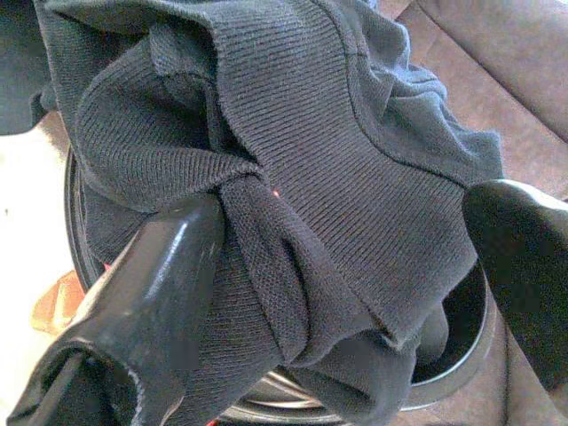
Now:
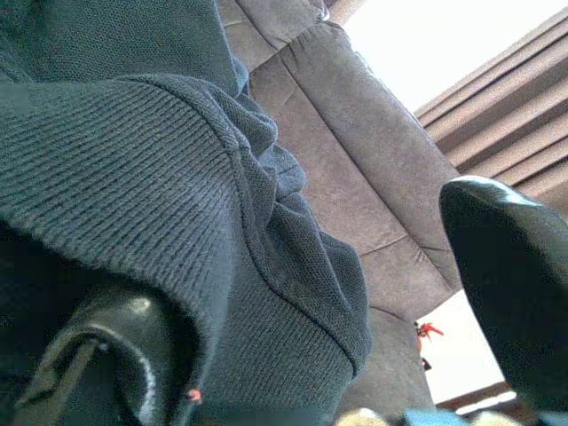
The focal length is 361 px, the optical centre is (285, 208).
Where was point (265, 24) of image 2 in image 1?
out of view
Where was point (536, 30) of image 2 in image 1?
out of view
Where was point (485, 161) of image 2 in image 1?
out of view
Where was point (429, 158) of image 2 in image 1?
out of view
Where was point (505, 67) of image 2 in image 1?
out of view
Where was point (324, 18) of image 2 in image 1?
out of view
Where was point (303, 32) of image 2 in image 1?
out of view
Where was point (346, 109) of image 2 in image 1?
[505, 41]
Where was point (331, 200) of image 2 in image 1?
hidden
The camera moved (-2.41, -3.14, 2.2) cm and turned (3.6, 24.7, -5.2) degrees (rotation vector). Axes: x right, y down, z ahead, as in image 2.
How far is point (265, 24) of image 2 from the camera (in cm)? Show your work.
Match in image 1: out of view, so can't triangulate
Depth by eye ≈ 91.2 cm
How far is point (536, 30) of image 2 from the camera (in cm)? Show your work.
Match in image 1: out of view, so can't triangulate
Depth by eye ≈ 97.2 cm
